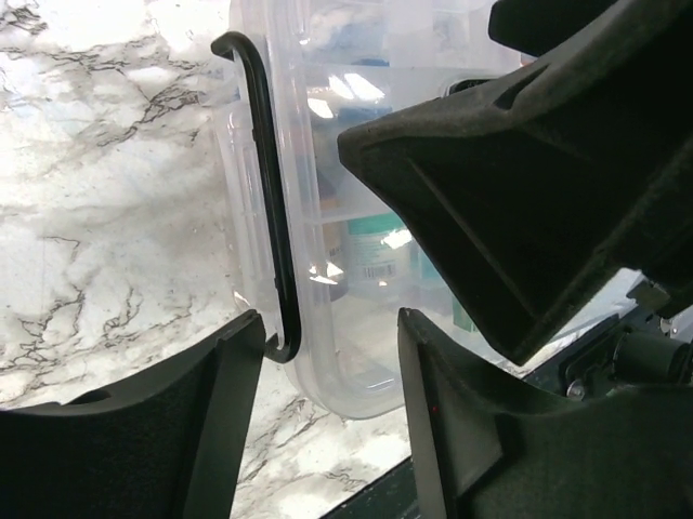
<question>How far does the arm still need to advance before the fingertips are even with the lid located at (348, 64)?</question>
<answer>19.0cm.</answer>
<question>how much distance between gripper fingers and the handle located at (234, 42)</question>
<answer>9.3cm.</answer>
